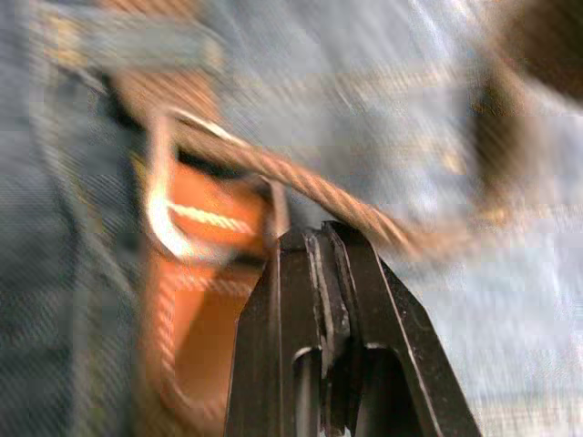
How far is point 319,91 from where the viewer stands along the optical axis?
0.160 meters

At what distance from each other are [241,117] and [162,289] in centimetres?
7.9

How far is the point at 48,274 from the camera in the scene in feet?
0.302

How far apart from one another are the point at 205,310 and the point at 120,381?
25mm

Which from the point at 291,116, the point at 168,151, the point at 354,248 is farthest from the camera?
the point at 291,116

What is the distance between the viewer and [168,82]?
0.382 ft

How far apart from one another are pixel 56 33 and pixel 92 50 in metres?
0.011

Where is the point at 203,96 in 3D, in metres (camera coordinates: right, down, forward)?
(-0.029, -0.041, 0.121)

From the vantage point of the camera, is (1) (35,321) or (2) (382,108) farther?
(2) (382,108)

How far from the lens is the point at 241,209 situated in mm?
102

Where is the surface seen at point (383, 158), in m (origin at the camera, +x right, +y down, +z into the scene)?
(0.042, -0.027, 0.162)

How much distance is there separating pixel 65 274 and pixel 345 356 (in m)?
0.075

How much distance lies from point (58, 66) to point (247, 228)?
0.252 feet

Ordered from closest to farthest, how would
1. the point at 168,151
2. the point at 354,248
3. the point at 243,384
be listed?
the point at 243,384 → the point at 354,248 → the point at 168,151

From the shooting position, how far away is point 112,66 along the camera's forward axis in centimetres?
11.3

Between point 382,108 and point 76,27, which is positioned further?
point 382,108

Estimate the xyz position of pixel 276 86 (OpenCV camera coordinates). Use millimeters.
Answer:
(-6, -55, 151)

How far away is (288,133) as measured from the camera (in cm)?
14.9

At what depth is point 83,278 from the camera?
9.3cm

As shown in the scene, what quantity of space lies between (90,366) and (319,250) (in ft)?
0.202

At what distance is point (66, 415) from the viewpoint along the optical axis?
8.2cm

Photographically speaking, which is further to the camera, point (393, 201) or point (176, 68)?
point (393, 201)

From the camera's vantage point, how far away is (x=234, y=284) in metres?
0.095
